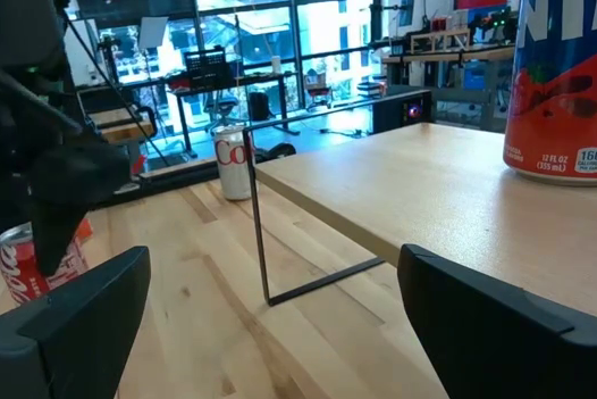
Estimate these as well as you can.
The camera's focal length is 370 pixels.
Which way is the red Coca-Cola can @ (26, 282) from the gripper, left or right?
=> left
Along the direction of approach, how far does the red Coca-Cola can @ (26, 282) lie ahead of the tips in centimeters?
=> about 16.4 centimeters
